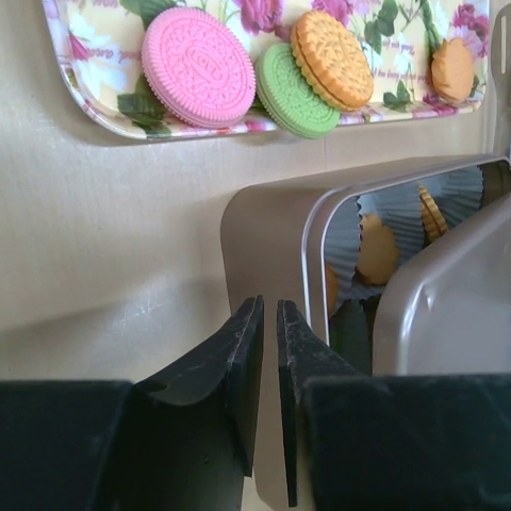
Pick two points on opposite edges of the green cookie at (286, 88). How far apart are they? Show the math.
True size ≈ 4.1 cm
Edge pixels: (262, 56), (321, 135)
Apparent size = √((321 - 262)² + (135 - 56)²) = 99 px
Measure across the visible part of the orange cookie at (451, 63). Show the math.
True size ≈ 3.8 cm
Edge pixels: (449, 40), (456, 102)
Apparent size = √((456 - 449)² + (102 - 40)²) = 62 px
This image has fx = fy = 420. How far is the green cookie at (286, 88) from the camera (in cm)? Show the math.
Depth = focal length · true size / apparent size = 420 · 4.1 / 99 = 17.4 cm
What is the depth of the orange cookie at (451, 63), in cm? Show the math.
Depth = focal length · true size / apparent size = 420 · 3.8 / 62 = 25.7 cm
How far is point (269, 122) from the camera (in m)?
0.18
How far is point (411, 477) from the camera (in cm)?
3.1
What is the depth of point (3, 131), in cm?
12.8
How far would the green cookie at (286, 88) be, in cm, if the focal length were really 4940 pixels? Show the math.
Depth = focal length · true size / apparent size = 4940 · 4.1 / 99 = 204.6 cm
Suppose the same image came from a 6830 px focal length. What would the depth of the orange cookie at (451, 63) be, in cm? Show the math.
Depth = focal length · true size / apparent size = 6830 · 3.8 / 62 = 418.6 cm
